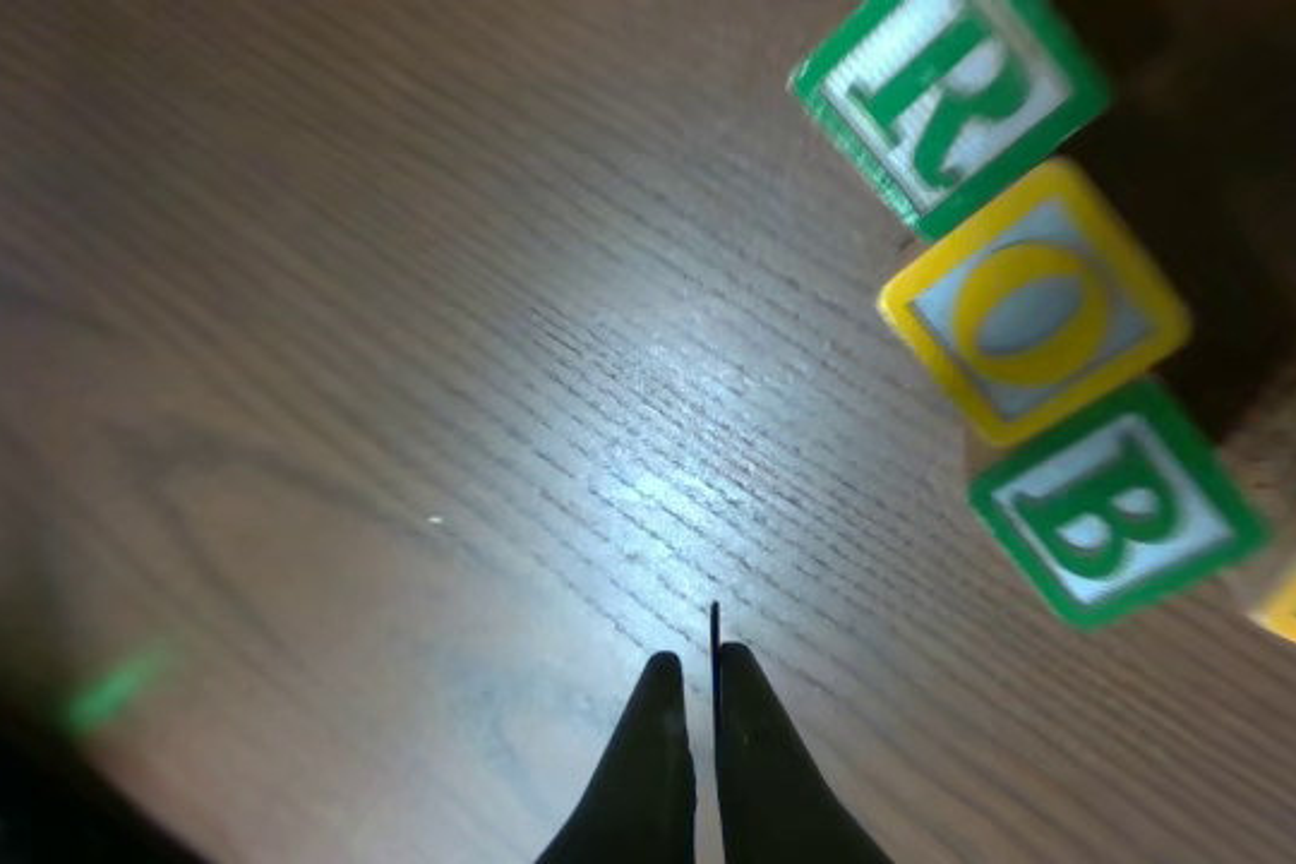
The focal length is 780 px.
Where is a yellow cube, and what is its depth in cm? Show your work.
Location: (1033, 308)
Edge pixels: (968, 222), (1100, 395)
Size in the image = √((1100 − 968)² + (395 − 222)²) = 218 px
Physical size ≈ 2.9 cm
Distance from the camera = focal length × physical size ÷ size in the image = 780 × 2.9 ÷ 218 = 10.4 cm
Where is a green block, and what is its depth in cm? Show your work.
Location: (1112, 507)
Edge pixels: (1026, 573), (1210, 451)
Size in the image = √((1210 − 1026)² + (573 − 451)²) = 221 px
Physical size ≈ 3.0 cm
Distance from the camera = focal length × physical size ÷ size in the image = 780 × 3.0 ÷ 221 = 10.6 cm
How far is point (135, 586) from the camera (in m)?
0.235
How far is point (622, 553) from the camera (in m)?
0.174
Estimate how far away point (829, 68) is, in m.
0.099
